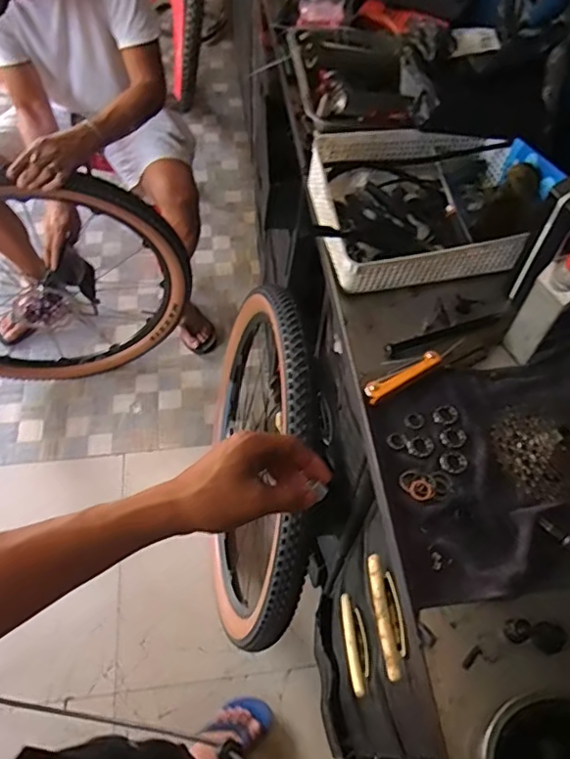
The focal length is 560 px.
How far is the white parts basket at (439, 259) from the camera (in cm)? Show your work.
Edges: (322, 238), (527, 238)
Actual size ≈ 30.8 cm
Apparent size = 527 - 322 = 205 px
Distance = focal length · actual size / apparent size = 560 · 30.8 / 205 = 84.1 cm
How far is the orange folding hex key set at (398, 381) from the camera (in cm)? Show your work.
Edges: (365, 398), (438, 353)
Actual size ≈ 10.8 cm
Apparent size = √((438 - 365)² + (398 - 353)²) = 86 px
Distance = focal length · actual size / apparent size = 560 · 10.8 / 86 = 70.3 cm
